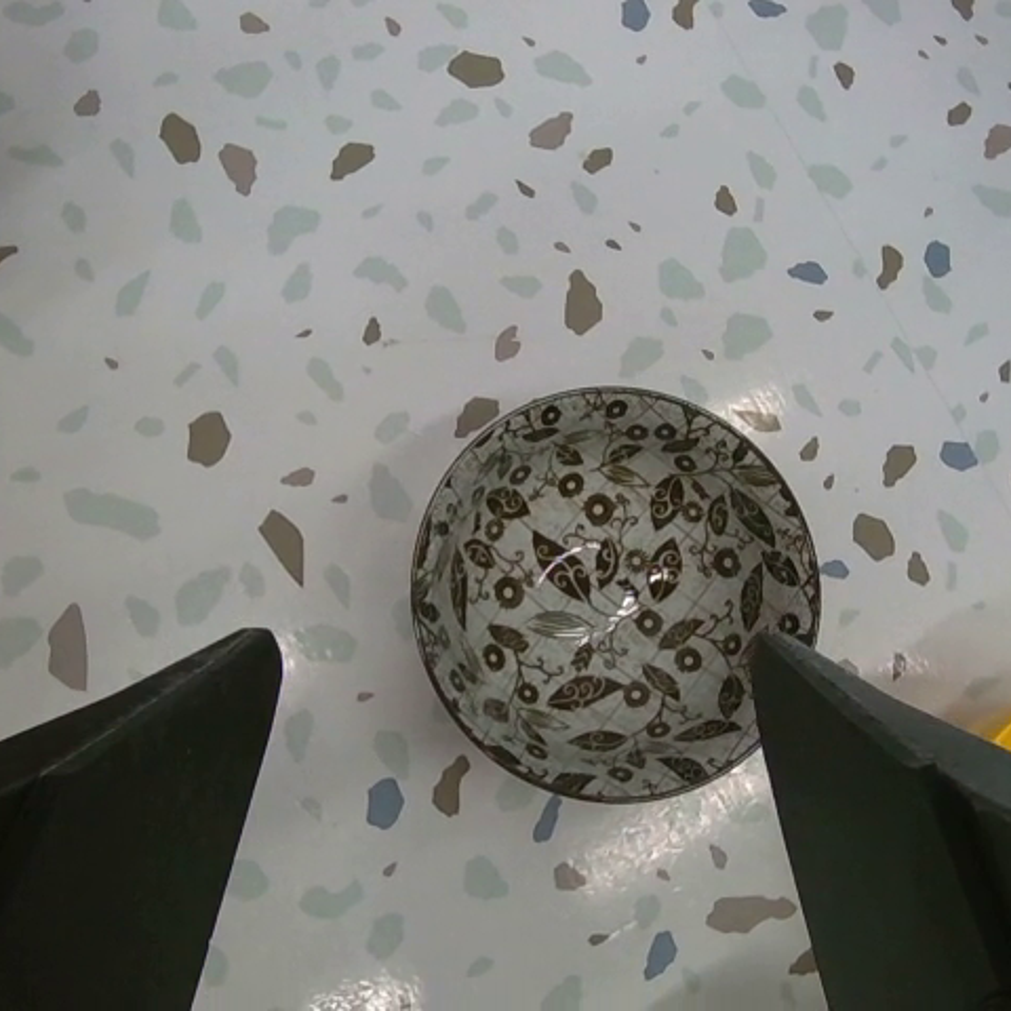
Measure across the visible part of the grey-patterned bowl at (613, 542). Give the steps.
Physical size ≈ 11.6 cm
Opposite edges: (512, 770), (708, 414)
Size in the image = √((708 - 512)² + (770 - 414)²) = 406 px
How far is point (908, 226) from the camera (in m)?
0.331
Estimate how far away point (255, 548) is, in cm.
27.4
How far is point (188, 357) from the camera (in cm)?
28.2
